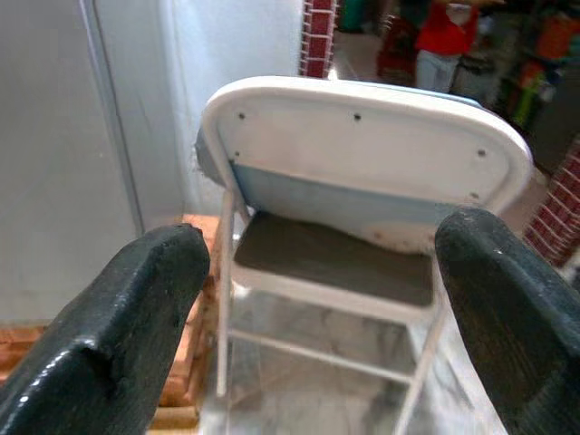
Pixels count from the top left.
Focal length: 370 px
- Out of point (538, 387) and point (256, 173), which one is the farther away?
(1) point (538, 387)
(2) point (256, 173)
- 2
- how much farther is point (115, 180) compared to point (506, 309)
(1) 53.4 centimetres
(2) 481.0 centimetres
(3) 111.1 centimetres
(4) 231.2 centimetres
- 1
- Between point (506, 309) and point (114, 131), how far is it?
(1) 60.1 centimetres
(2) 8.7 centimetres
(3) 31.6 centimetres
(4) 16.6 centimetres
- 1
- Estimate depth: point (205, 407).
(1) 39.5 centimetres
(2) 402.4 centimetres
(3) 185.6 centimetres
(4) 85.6 centimetres
- 4
- Is point (114, 131) or is point (315, 337) the farther one from the camera?
(1) point (315, 337)
(2) point (114, 131)
- 1
- Determine the distance from point (115, 180) to point (205, 407).
(1) 57.1 centimetres
(2) 236.4 centimetres
(3) 28.1 centimetres
(4) 116.2 centimetres
- 1
